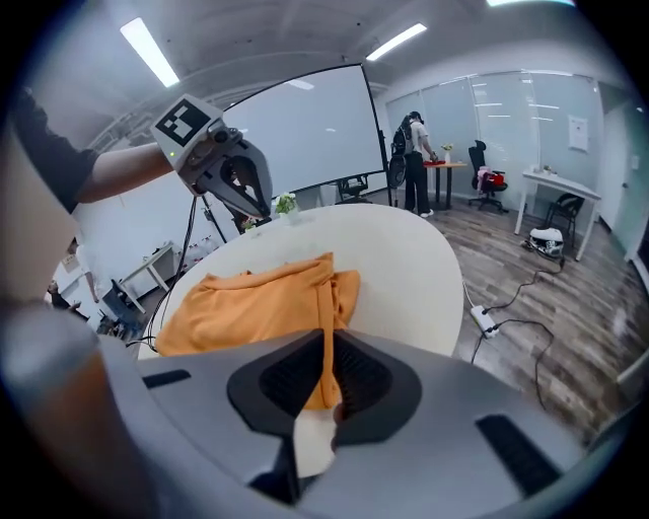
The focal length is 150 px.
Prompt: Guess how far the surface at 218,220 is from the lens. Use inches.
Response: 102.3 inches

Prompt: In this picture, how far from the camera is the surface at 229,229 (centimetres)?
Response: 276.9 centimetres

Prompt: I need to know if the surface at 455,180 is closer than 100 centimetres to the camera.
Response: Nope

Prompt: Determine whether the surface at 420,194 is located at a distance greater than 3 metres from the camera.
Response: Nope

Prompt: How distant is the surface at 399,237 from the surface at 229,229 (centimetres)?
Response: 330.3 centimetres

